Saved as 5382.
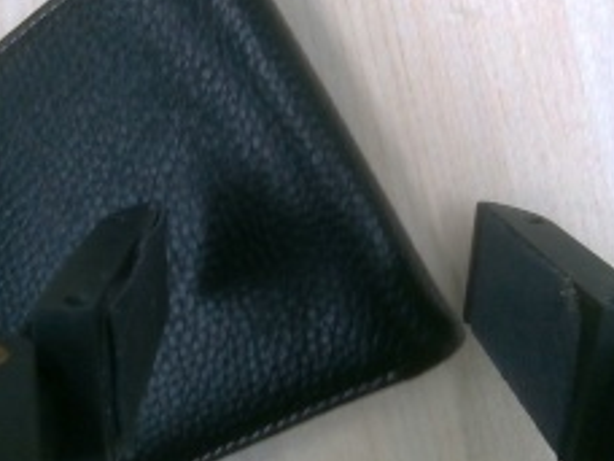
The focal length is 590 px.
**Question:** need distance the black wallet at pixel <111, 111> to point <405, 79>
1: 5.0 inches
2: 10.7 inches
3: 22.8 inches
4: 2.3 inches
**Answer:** 4: 2.3 inches

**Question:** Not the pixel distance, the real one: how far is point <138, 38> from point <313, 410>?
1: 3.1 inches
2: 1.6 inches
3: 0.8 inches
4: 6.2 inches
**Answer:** 1: 3.1 inches

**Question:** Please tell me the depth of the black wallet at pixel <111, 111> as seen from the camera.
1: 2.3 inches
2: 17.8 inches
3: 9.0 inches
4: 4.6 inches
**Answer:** 4: 4.6 inches

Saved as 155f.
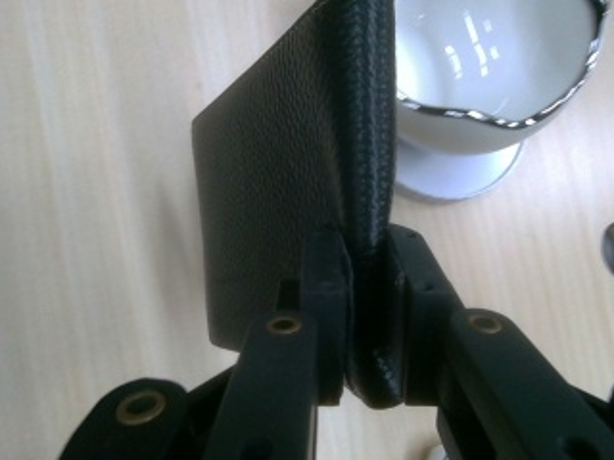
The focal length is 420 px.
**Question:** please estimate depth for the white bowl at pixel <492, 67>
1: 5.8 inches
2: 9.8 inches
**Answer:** 2: 9.8 inches

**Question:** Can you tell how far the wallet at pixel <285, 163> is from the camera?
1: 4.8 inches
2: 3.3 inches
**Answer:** 1: 4.8 inches

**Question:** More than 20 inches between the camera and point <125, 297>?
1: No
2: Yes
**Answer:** 1: No

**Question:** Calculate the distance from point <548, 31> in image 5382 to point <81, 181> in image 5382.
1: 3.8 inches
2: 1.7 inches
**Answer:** 1: 3.8 inches

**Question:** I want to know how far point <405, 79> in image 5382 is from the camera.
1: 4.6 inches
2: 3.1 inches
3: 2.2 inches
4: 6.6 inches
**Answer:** 1: 4.6 inches

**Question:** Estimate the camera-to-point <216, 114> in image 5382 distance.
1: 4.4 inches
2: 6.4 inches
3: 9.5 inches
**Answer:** 1: 4.4 inches

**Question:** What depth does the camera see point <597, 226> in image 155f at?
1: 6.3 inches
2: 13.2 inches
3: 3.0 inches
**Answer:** 2: 13.2 inches

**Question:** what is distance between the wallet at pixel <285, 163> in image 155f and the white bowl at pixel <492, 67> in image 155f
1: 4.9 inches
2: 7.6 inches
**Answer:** 2: 7.6 inches

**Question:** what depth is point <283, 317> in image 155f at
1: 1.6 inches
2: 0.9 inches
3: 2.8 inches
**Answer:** 3: 2.8 inches

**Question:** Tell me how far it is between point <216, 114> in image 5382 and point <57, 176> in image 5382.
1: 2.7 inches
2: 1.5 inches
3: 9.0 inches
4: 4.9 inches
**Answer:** 2: 1.5 inches

